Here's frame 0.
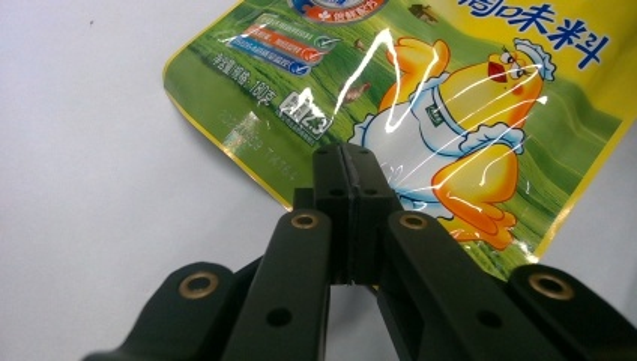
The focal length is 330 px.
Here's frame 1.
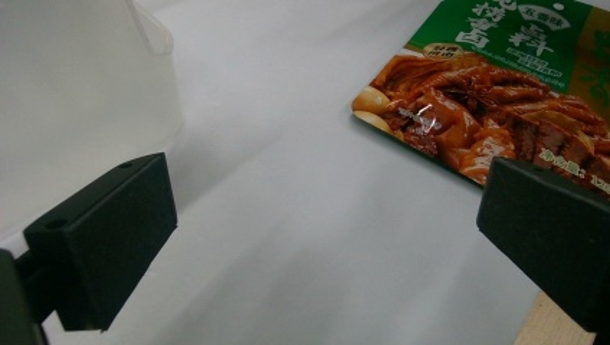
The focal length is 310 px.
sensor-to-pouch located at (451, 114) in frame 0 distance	4.2 inches
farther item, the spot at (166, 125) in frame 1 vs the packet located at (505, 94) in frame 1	the packet located at (505, 94) in frame 1
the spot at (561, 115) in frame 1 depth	7.1 inches
